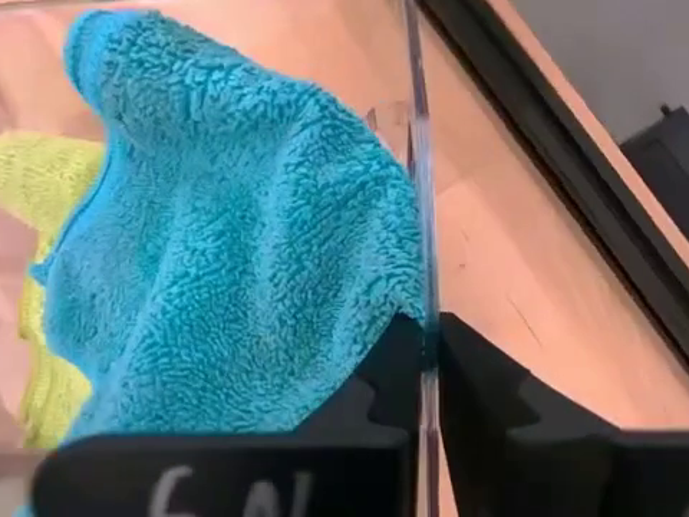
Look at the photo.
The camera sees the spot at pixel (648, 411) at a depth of 19.5 cm.
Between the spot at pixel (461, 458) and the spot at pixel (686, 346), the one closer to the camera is the spot at pixel (461, 458).
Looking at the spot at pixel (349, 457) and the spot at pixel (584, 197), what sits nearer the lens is the spot at pixel (349, 457).
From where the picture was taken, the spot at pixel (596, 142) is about 18.7 cm away.
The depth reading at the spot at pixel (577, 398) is 20.0 cm.
